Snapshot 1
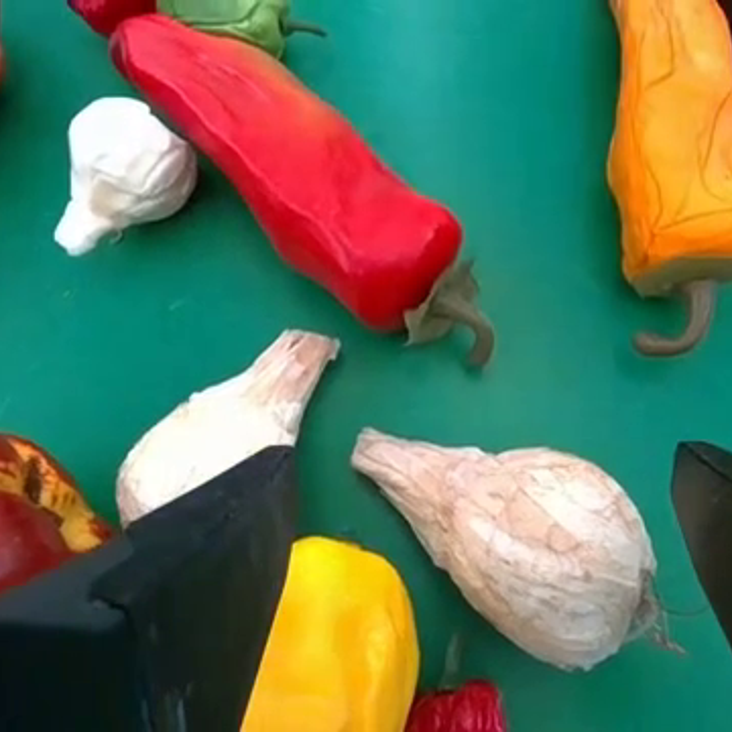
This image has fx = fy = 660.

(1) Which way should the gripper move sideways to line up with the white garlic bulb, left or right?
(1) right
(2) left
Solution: 1
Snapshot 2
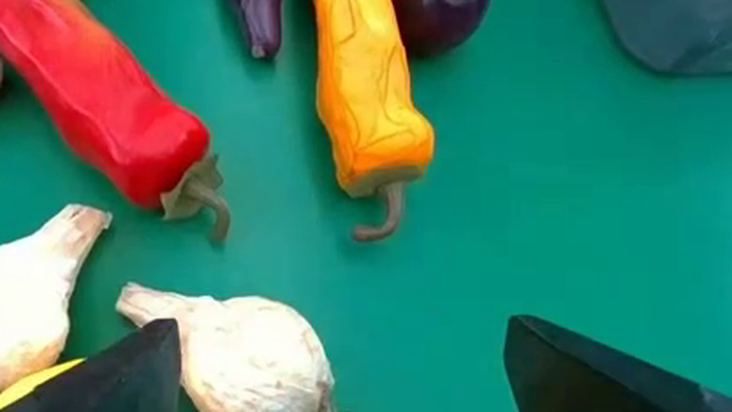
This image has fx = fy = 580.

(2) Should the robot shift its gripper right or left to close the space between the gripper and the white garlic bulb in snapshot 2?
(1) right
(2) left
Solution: 2
